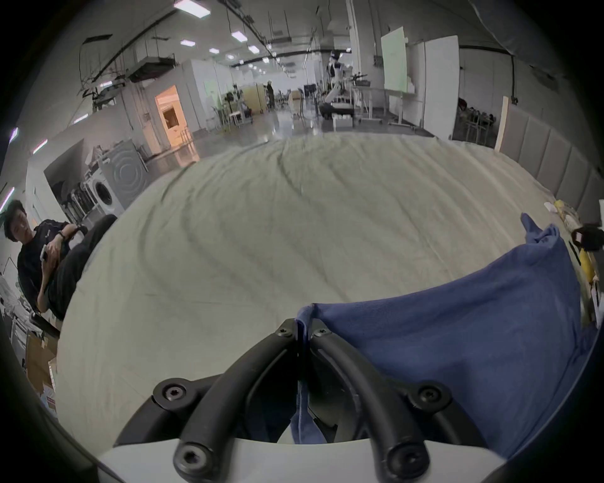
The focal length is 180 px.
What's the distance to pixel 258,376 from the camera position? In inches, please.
The camera is 2.2 inches from pixel 258,376.

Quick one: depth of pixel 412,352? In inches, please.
Estimated at 4.7 inches.

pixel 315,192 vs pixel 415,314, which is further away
Looks like pixel 315,192.

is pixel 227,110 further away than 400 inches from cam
No.

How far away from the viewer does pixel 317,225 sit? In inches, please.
The depth is 10.0 inches.

